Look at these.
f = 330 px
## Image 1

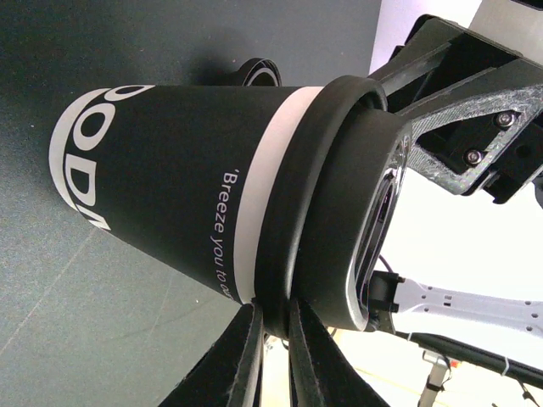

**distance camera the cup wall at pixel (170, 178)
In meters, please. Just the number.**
0.098

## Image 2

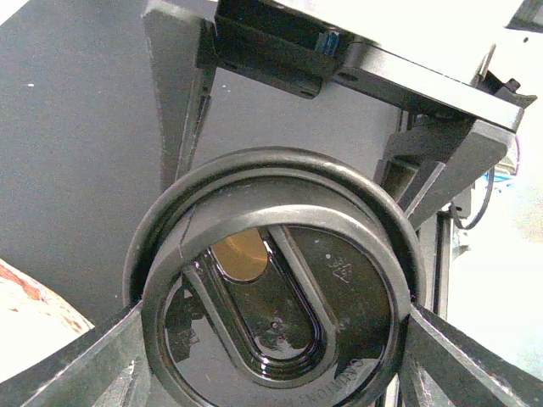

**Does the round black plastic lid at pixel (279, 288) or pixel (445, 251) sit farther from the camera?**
pixel (445, 251)

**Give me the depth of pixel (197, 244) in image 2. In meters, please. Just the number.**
0.077

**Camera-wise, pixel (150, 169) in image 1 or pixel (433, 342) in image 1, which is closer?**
pixel (150, 169) in image 1

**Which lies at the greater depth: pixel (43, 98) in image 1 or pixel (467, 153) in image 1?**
pixel (467, 153) in image 1

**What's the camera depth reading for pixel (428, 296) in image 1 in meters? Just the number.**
0.455

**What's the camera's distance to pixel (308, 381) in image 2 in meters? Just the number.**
0.090

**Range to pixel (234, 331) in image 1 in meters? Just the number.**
0.073

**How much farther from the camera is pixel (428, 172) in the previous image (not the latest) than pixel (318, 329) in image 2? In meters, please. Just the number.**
0.069

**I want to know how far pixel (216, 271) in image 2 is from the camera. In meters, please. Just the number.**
0.085

